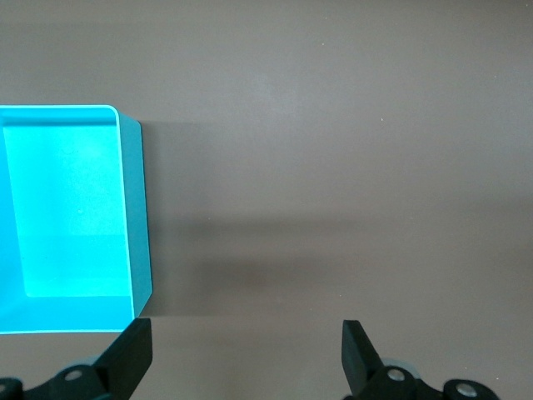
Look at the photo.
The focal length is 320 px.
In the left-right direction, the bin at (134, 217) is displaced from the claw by 0.191 metres left.
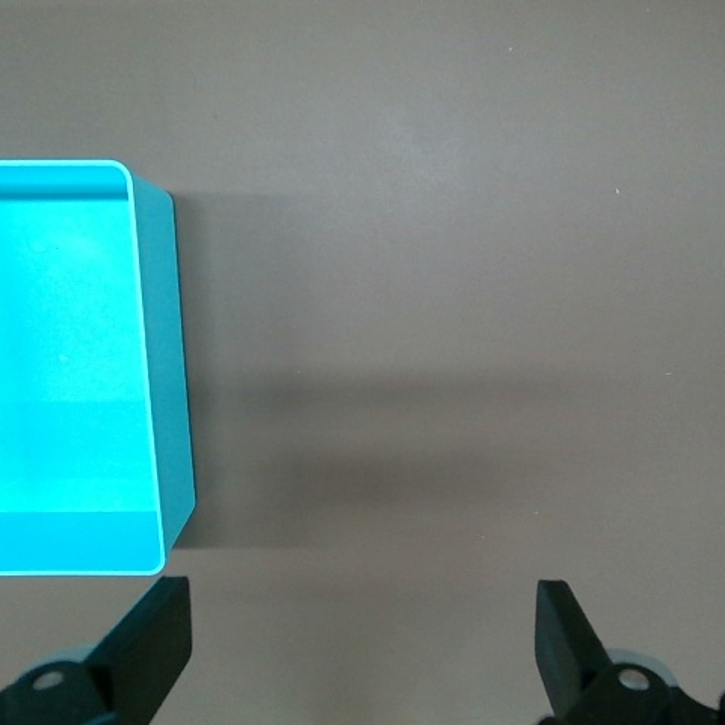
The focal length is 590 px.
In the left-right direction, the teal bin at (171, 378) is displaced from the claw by 0.189 metres left.
